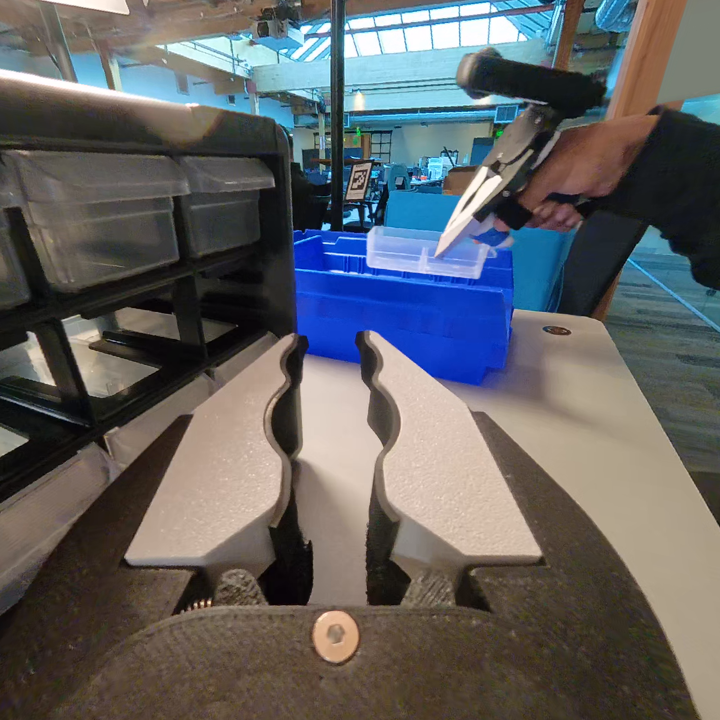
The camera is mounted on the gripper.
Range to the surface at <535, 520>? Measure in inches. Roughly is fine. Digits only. 3
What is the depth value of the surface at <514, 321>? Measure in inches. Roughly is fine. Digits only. 23
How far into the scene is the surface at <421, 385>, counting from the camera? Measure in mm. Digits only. 106
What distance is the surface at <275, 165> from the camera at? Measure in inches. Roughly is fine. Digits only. 8
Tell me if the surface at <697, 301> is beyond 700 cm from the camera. No
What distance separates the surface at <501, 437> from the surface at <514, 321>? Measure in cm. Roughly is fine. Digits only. 53
